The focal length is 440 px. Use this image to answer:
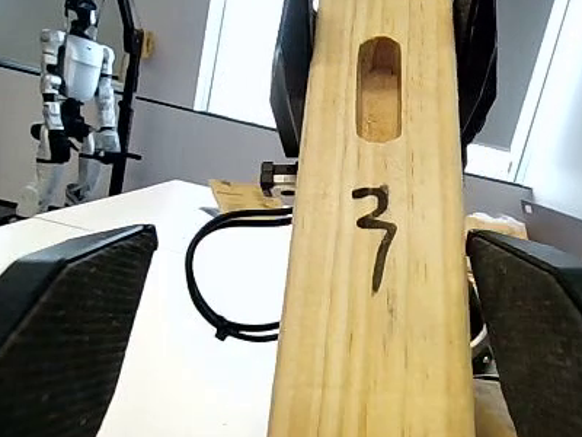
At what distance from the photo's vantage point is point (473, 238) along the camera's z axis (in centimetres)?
9.4

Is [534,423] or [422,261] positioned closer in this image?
[534,423]

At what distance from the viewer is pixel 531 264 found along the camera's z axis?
0.232ft

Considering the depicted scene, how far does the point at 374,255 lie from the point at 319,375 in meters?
0.03

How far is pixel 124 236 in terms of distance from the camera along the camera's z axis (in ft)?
0.29

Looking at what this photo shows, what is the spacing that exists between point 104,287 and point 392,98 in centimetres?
7.9

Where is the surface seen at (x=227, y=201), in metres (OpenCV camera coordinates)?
(-0.161, -0.043, 1.142)

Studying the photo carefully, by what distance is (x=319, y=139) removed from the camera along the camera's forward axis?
0.11m

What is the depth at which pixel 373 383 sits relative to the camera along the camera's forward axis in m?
0.08

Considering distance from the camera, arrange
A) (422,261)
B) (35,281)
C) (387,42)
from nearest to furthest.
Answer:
1. (35,281)
2. (422,261)
3. (387,42)

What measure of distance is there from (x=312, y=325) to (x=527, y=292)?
0.04 m

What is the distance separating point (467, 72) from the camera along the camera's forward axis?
0.12 meters

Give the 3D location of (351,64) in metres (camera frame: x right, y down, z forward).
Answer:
(0.016, -0.040, 0.113)

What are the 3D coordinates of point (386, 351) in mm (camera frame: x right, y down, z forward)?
(18, 26, 85)

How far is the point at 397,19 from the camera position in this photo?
0.379ft

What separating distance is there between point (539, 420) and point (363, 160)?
0.06m

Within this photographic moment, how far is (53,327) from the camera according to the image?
6.7 cm

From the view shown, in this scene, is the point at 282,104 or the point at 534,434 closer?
the point at 534,434

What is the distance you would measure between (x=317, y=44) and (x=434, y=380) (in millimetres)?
89

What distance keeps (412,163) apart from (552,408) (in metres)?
0.05

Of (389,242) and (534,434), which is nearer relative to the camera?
(534,434)

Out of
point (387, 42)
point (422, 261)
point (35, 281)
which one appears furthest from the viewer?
point (387, 42)

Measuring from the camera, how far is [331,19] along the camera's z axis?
0.397ft
